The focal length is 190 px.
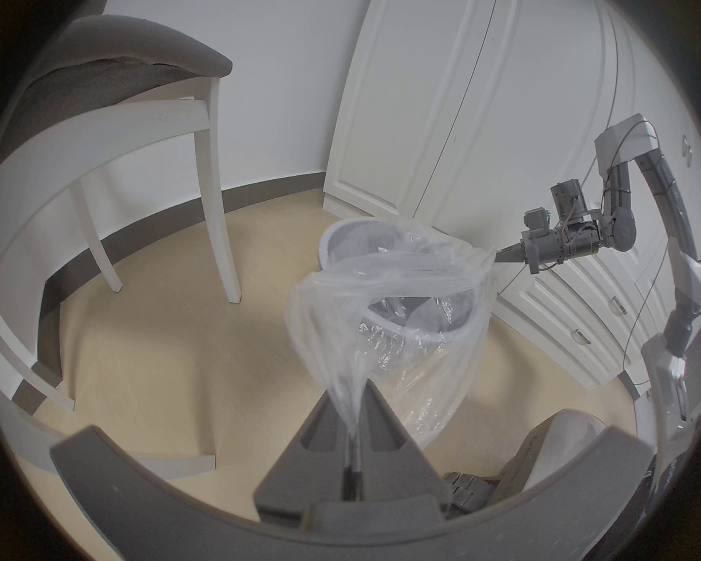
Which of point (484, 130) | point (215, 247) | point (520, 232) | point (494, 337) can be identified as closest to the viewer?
point (215, 247)

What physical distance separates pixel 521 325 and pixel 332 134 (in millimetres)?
1243

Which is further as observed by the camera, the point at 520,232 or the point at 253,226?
the point at 253,226

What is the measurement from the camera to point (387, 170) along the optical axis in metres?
0.584

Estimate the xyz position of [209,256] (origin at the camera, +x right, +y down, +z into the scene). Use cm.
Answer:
(-41.8, -7.6, 47.6)

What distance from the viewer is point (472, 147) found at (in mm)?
401

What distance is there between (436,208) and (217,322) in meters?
0.683

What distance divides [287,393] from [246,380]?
0.080m

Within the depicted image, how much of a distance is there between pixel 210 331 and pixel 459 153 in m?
0.777

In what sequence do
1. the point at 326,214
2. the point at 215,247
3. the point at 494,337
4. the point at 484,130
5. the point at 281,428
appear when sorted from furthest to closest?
the point at 326,214 > the point at 494,337 > the point at 484,130 > the point at 215,247 > the point at 281,428

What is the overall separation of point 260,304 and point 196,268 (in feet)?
0.768

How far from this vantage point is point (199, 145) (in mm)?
174

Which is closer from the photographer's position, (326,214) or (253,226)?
(253,226)

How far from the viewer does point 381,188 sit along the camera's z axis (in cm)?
63.0

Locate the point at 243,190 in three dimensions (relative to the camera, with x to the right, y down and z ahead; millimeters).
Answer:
(-435, -373, 662)

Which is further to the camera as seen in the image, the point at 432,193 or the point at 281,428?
the point at 432,193

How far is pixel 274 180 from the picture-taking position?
0.755m

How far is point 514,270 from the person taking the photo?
497 millimetres

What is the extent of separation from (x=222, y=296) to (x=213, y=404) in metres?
0.246

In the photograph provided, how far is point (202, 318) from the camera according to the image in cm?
34.9

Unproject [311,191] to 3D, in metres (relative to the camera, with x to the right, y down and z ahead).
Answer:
(-0.216, -0.508, 0.981)

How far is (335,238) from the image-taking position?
26.2 cm

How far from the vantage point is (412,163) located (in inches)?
20.61
